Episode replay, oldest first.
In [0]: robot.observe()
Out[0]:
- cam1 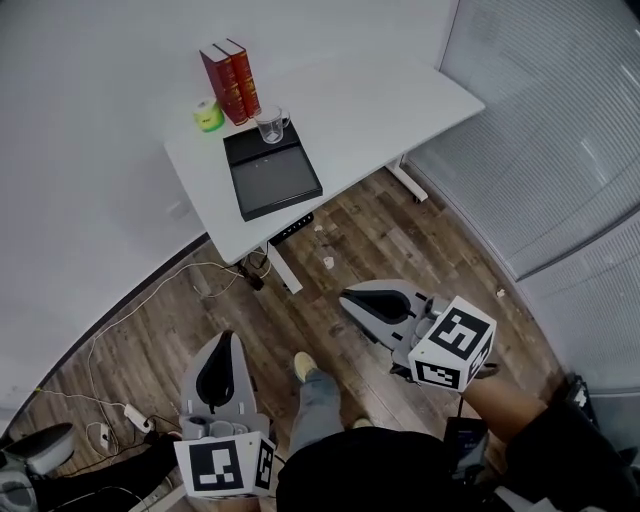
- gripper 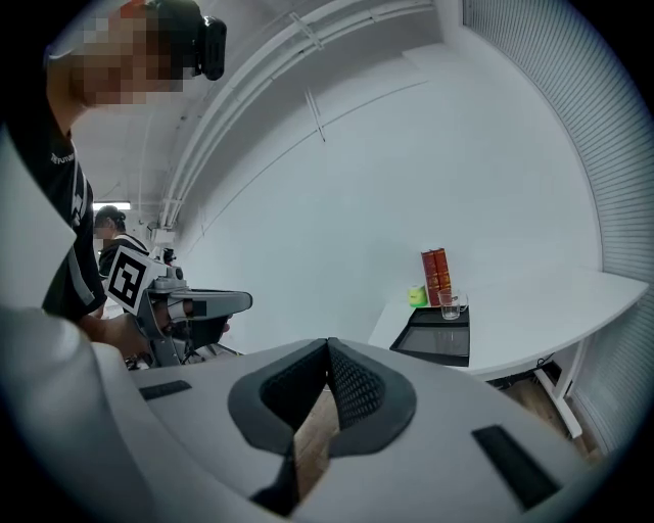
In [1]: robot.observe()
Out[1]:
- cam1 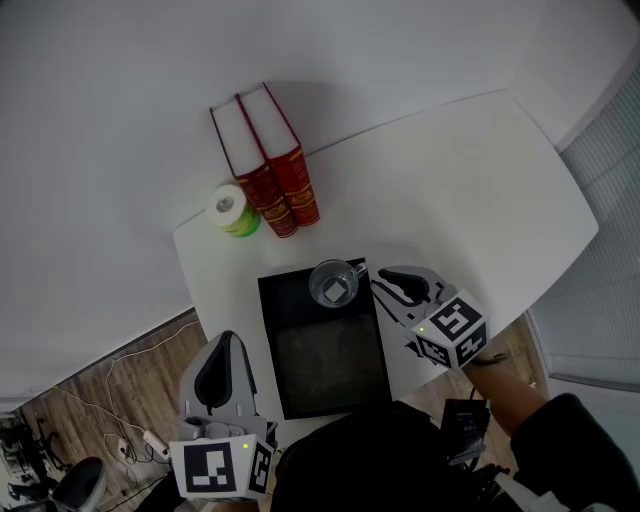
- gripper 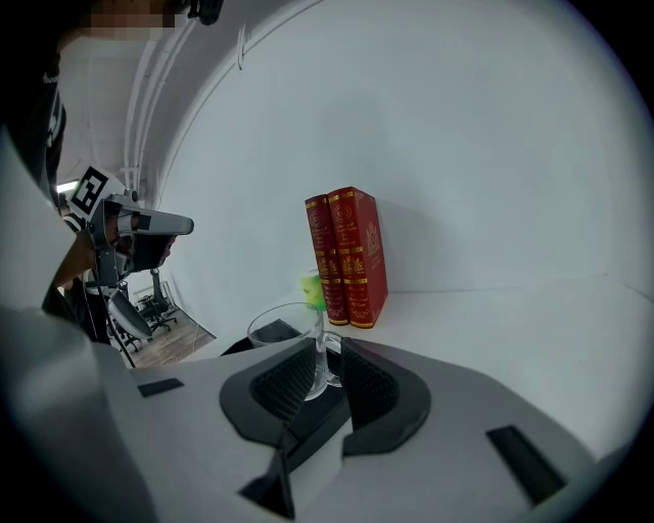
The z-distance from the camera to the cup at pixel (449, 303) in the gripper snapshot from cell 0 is 0.456 m.
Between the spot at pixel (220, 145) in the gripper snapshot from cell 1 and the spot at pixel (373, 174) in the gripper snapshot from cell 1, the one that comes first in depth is the spot at pixel (373, 174) in the gripper snapshot from cell 1.
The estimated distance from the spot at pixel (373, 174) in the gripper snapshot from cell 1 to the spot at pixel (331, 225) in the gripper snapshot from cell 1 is 0.218 m.
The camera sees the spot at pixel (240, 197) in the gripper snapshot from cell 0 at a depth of 1.528 m.
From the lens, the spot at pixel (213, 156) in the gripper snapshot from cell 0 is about 1.779 m away.
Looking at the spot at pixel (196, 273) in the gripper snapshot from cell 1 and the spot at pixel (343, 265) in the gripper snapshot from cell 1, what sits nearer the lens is the spot at pixel (343, 265) in the gripper snapshot from cell 1.
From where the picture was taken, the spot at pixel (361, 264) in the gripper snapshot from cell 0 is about 0.961 m away.
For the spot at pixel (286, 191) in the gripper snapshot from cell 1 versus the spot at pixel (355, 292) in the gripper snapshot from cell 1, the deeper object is the spot at pixel (286, 191) in the gripper snapshot from cell 1.
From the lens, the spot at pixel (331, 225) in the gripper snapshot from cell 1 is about 0.277 m away.
